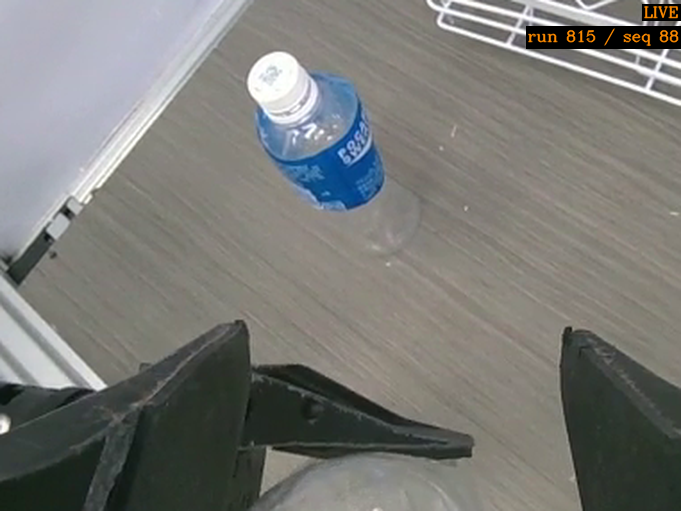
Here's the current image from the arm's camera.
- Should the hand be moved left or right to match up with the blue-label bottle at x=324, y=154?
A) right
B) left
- B
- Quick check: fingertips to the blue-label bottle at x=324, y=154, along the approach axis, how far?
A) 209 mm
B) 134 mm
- A
